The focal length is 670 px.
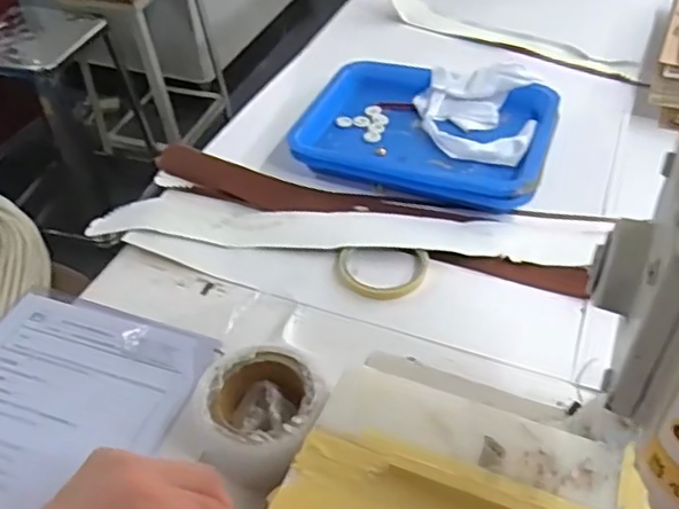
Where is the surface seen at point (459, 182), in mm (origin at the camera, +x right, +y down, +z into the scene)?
(130, -78, 724)

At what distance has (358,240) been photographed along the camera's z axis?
685 millimetres

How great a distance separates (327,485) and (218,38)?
5.621 feet

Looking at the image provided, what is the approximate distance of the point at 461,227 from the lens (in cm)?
68.0

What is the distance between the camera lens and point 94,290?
663 millimetres

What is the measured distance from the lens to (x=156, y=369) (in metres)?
0.586

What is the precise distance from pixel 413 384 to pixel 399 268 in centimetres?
19.1

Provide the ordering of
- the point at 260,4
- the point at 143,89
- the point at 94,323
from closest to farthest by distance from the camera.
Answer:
the point at 94,323 → the point at 143,89 → the point at 260,4

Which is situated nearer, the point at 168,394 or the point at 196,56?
the point at 168,394

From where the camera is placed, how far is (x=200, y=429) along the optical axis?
0.493m

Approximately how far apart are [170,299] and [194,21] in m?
1.400

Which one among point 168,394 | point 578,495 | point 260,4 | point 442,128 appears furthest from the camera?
point 260,4

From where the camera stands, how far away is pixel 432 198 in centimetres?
72.6

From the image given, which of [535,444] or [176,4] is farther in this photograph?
[176,4]

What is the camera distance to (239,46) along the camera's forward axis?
2.024 meters

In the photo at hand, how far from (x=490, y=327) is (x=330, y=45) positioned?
539 millimetres

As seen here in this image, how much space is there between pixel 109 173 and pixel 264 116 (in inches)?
44.76

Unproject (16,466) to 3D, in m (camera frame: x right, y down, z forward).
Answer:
(-0.258, 0.169, 0.533)

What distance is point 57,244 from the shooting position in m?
1.818

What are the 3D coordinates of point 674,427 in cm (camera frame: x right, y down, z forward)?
(13.2, 6.8, 26.1)

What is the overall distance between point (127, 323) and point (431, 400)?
307 millimetres

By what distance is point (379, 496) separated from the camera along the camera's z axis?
436 millimetres

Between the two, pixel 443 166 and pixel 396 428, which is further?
pixel 443 166
